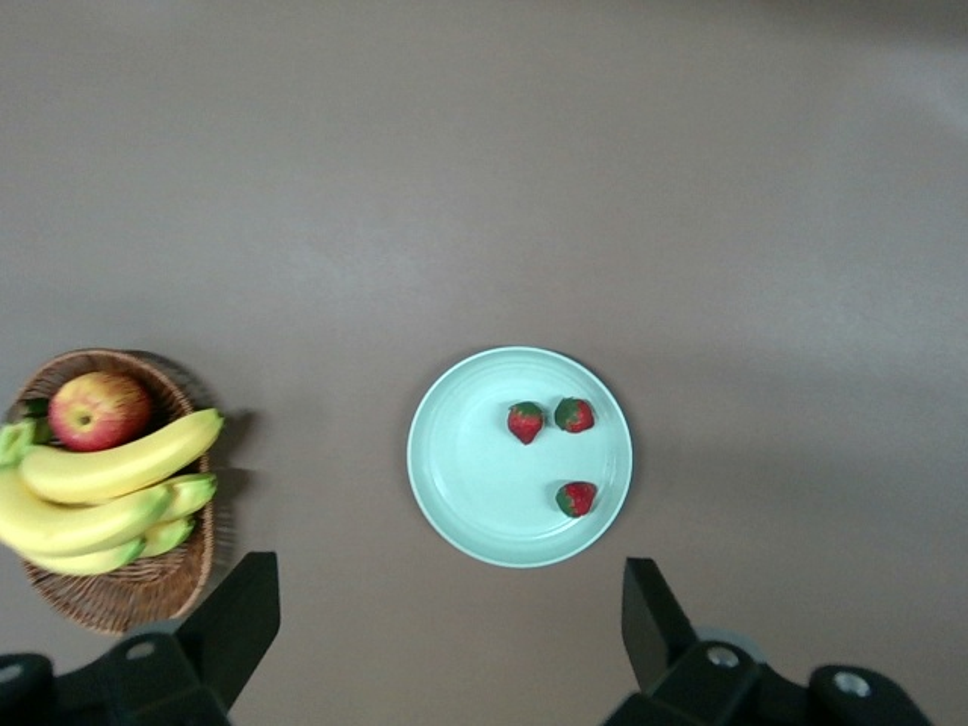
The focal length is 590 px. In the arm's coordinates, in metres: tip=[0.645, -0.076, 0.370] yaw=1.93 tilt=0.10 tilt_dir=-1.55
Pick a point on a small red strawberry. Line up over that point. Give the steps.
Small red strawberry: at (525, 416)
Going straight down, the gripper lands at: (514, 418)
Offset right in the image ≈ 0.010 m
Offset up in the image ≈ 0.002 m
Image right, in the arm's axes = (cos(yaw), sin(yaw)) = (cos(1.93), sin(1.93)) = (-0.352, 0.936)
Image up, in the arm's axes = (-sin(yaw), cos(yaw)) = (-0.936, -0.352)
Move = offset right × image right + offset up × image up = 0.010 × (-0.352, 0.936) + 0.002 × (-0.936, -0.352) = (-0.005, 0.009) m
New position = tip + move = (0.645, -0.076) + (-0.005, 0.009) = (0.640, -0.067) m
Length of the move = √((-0.005)² + 0.009²) = 0.010 m
Lined up before the move (within 0.02 m)? 0.010 < 0.02, so yes
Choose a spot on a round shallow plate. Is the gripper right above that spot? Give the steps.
Round shallow plate: at (486, 487)
Going straight down, the gripper lands at: (514, 418)
Offset right in the image ≈ -0.028 m
Offset up in the image ≈ -0.067 m
Image right, in the arm's axes = (cos(yaw), sin(yaw)) = (cos(1.93), sin(1.93)) = (-0.352, 0.936)
Image up, in the arm's axes = (-sin(yaw), cos(yaw)) = (-0.936, -0.352)
Move = offset right × image right + offset up × image up = -0.028 × (-0.352, 0.936) + (-0.067) × (-0.936, -0.352) = (0.073, -0.003) m
New position = tip + move = (0.645, -0.076) + (0.073, -0.003) = (0.718, -0.079) m
Length of the move = √(0.073² + (-0.003)²) = 0.073 m
Lined up (within 0.02 m)? 0.073 ≥ 0.02, so no
